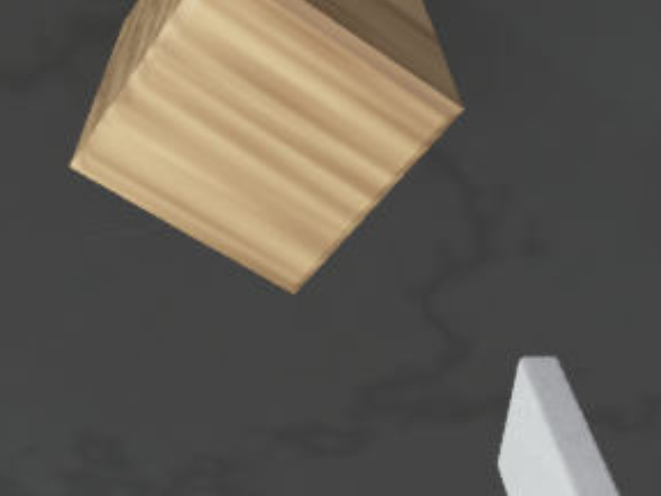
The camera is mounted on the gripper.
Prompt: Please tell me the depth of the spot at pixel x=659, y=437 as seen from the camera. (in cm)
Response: Looks like 18.5cm.

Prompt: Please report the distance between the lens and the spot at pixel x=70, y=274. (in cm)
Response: Approximately 15.6cm.

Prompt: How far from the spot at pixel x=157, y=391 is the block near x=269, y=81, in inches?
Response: ~3.9in

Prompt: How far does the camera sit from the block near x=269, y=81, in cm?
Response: Around 8.9cm.

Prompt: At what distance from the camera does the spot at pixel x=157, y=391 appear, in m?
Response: I'd say 0.173m.

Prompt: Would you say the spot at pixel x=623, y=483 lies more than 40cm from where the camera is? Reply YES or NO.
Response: NO

